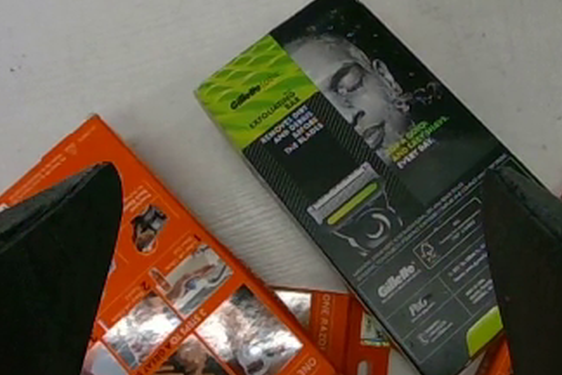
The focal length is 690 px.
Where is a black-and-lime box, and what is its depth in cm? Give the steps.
Position in the image: (361, 143)
Edge pixels: (314, 241), (470, 115)
Apparent span = sqrt((470 - 314)**2 + (241 - 115)**2) = 201 px
Physical span ~ 9.4 cm
Distance = focal length * physical span / apparent span = 690 * 9.4 / 201 = 32.3 cm
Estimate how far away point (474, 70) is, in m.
0.401
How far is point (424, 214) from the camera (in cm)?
30.5
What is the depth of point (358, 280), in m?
0.297
